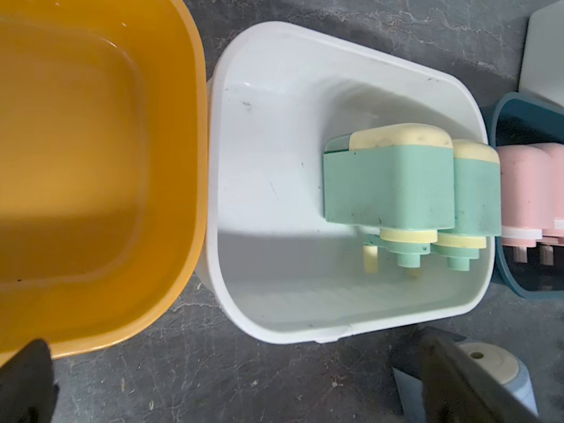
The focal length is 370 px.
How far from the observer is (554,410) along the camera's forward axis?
0.503 m

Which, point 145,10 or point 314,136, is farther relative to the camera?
point 314,136

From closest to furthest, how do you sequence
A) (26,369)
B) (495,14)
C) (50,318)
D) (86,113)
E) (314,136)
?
(26,369), (50,318), (86,113), (314,136), (495,14)

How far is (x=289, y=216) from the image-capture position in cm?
28.1

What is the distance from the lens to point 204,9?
240mm

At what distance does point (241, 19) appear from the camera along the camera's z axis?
0.257m

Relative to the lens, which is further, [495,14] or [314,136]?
[495,14]

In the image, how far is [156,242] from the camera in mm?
197

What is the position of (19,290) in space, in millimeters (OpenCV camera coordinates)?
(-133, 37, 178)

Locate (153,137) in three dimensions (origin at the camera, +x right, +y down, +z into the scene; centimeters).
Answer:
(-7.7, -4.1, 20.8)

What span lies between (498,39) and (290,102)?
338mm

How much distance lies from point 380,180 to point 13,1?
0.232m

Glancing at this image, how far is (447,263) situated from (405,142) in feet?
0.399

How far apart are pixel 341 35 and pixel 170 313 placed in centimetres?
25.0

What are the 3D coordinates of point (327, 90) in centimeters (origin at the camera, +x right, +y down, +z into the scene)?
(3.4, -8.9, 28.4)

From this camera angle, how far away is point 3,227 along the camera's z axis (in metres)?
0.174

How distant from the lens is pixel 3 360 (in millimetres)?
128

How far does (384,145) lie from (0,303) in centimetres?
22.8

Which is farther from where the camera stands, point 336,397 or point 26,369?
point 336,397

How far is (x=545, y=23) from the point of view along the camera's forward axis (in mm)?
487

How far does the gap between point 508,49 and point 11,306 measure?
0.564m

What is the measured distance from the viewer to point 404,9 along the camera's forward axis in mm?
365

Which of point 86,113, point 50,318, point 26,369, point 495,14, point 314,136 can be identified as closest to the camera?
point 26,369
